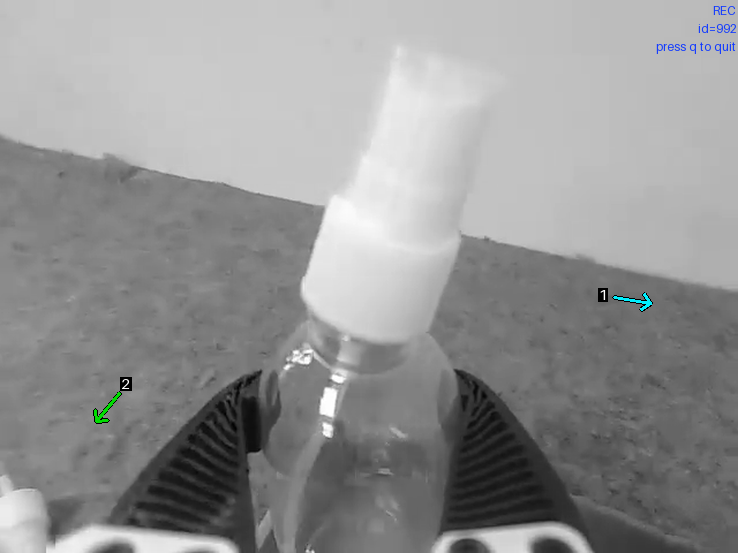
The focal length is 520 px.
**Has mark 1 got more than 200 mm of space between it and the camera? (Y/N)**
Y

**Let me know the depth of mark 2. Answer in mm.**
The depth is 278 mm.

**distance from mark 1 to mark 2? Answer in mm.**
roughly 339 mm

